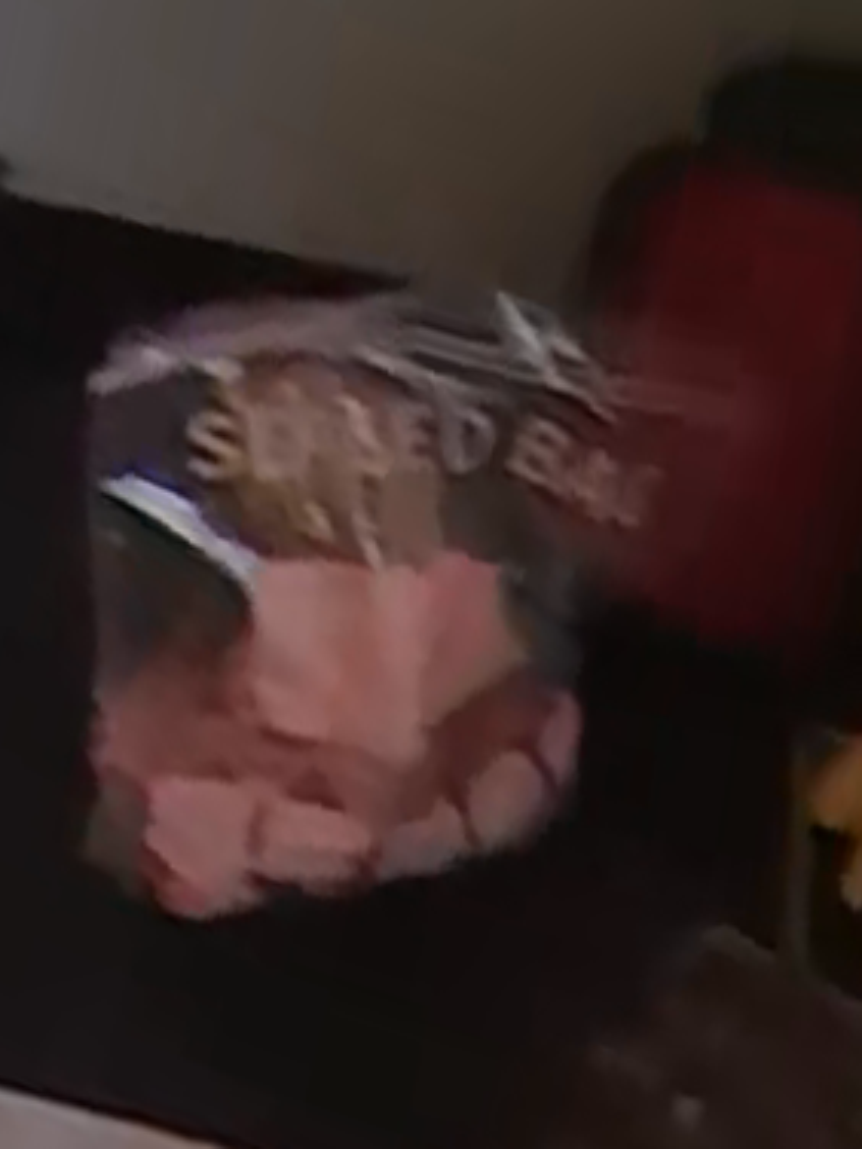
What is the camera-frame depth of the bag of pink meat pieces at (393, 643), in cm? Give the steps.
Edges: (362, 295), (362, 889)
True size across the line of sight ≈ 22.6 cm
Size in the image = 889 − 295 = 594 px
Focal length ≈ 2050 px
Depth = focal length × true size ÷ size in the image = 2050 × 22.6 ÷ 594 = 78.0 cm
